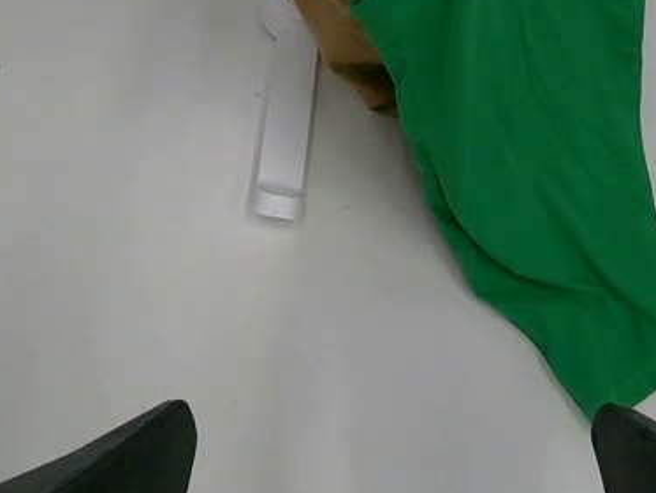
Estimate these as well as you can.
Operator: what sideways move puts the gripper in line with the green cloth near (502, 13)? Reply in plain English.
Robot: Centering the tool tip on the green cloth calls for a sideways translation of 5.1 centimetres right.
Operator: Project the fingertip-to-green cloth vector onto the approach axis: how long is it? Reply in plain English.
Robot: Along where the gripper points, the separation between its tips and the green cloth is 29.3 centimetres.
